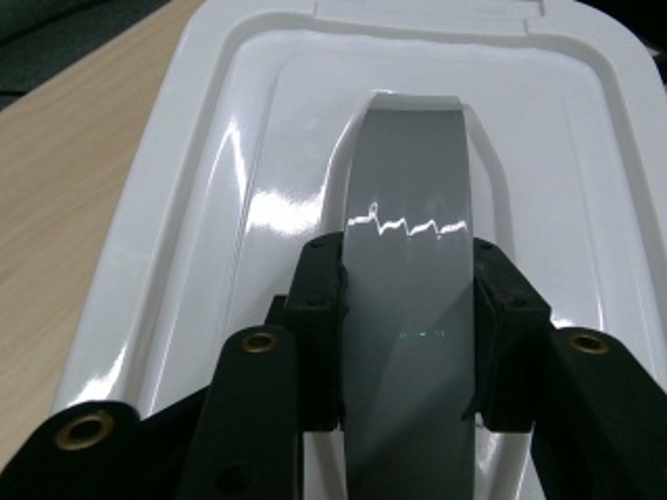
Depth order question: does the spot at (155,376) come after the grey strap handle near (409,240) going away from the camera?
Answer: Yes
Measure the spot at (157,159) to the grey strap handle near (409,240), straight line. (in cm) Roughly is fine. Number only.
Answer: 11
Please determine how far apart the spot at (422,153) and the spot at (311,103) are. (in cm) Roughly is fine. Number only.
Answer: 9
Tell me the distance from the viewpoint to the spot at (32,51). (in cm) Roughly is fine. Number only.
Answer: 125
